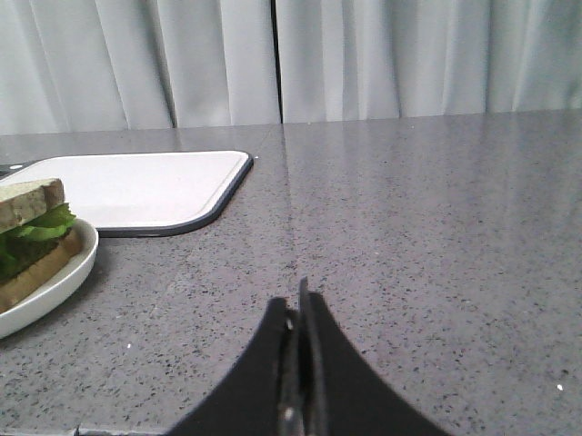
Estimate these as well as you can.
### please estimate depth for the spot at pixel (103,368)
~249 millimetres

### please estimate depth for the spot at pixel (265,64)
~750 millimetres

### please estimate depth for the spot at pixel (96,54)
~776 millimetres

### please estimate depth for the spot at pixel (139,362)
~250 millimetres

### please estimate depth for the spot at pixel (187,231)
~399 millimetres

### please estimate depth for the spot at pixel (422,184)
~464 millimetres

